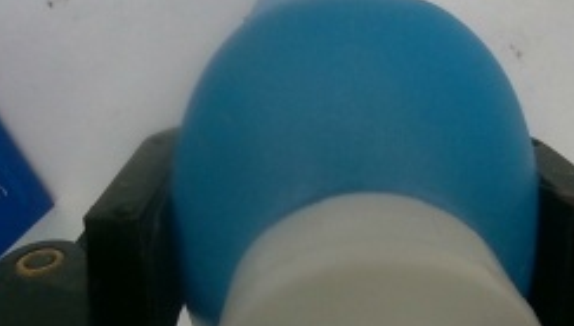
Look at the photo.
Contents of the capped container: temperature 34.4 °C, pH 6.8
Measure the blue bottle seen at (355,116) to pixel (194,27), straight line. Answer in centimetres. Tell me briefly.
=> ~15.3 cm
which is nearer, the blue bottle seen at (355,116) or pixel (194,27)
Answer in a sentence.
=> The blue bottle seen at (355,116) is nearer the lens.
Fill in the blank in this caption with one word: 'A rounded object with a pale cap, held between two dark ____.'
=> Jaws
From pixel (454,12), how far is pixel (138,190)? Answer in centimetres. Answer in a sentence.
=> I'd say 16.3 cm.
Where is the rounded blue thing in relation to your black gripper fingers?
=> Between them
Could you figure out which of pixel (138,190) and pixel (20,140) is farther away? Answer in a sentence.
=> That would be pixel (20,140).
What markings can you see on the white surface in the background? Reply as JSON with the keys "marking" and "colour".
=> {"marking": "small specks or smudges", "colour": "dark grey"}
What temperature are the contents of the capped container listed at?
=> 34.4 °C
